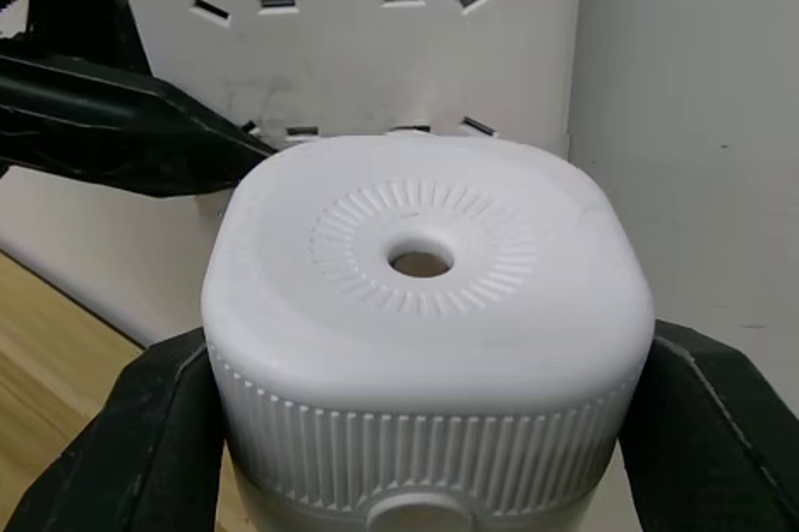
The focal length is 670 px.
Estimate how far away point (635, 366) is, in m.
0.076
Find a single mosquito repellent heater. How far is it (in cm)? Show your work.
Location: (427, 325)
Endpoints: (229, 427), (651, 335)
Size in the image = √((651 - 229)² + (427 - 335)²) = 432 px
True size ≈ 5.1 cm
Distance = focal length · true size / size in the image = 670 · 5.1 / 432 = 7.9 cm
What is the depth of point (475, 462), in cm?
7.4
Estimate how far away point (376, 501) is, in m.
0.077
